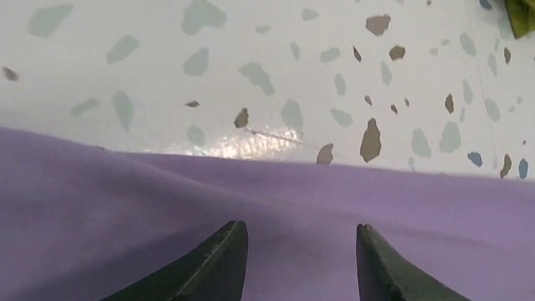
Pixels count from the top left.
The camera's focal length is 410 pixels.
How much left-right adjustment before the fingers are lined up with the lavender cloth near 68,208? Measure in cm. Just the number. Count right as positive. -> -8.1
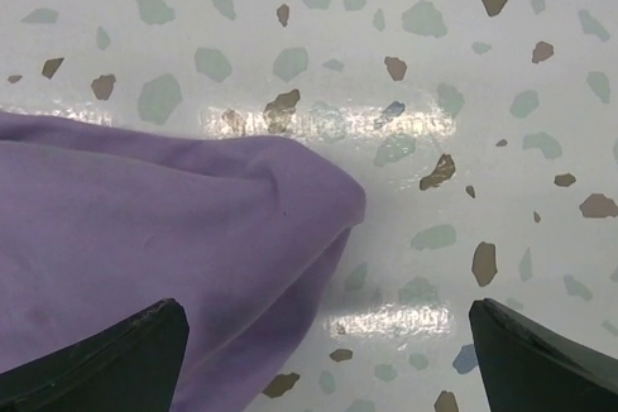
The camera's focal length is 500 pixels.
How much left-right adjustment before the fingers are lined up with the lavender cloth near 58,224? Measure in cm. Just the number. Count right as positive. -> -9.1
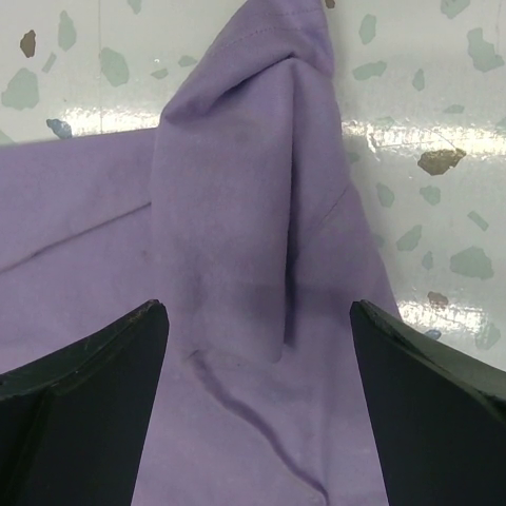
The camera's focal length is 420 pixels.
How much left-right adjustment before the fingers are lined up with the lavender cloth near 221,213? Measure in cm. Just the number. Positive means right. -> -1.6
